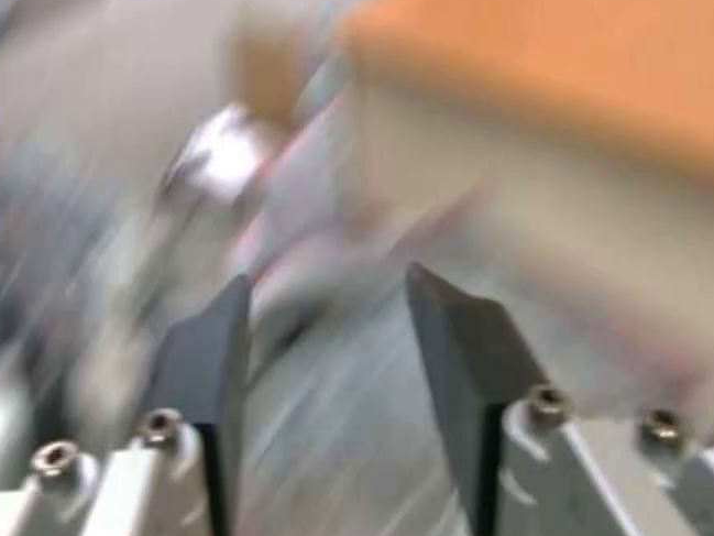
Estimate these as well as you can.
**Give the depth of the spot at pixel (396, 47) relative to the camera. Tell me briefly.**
The spot at pixel (396, 47) lies at roughly 513 mm from the camera.

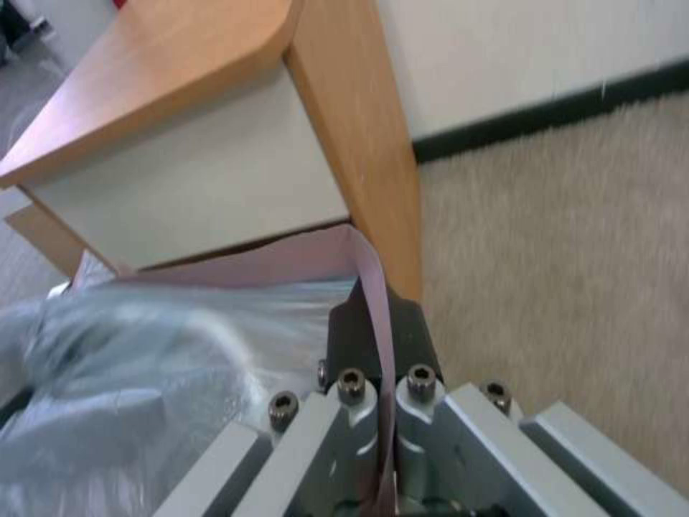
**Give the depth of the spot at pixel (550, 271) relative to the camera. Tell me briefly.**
The spot at pixel (550, 271) lies at roughly 568 mm from the camera.

